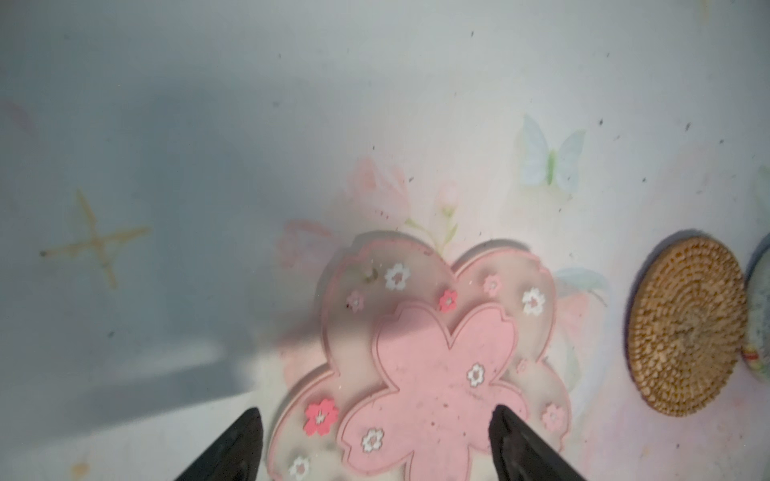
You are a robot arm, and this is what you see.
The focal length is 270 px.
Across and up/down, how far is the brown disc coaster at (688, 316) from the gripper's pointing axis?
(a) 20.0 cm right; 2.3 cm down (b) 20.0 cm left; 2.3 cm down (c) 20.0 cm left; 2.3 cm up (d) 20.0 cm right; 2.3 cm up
a
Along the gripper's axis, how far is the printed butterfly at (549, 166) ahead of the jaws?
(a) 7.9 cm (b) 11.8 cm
a
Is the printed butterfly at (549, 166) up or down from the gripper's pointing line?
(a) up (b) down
a
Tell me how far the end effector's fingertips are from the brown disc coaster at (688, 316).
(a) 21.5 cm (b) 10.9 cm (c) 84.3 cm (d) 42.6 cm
a
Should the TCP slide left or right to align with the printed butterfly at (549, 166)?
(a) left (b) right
b
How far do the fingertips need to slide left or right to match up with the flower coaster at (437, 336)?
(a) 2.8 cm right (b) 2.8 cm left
a
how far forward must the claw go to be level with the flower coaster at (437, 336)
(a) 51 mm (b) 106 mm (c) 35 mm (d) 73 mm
c
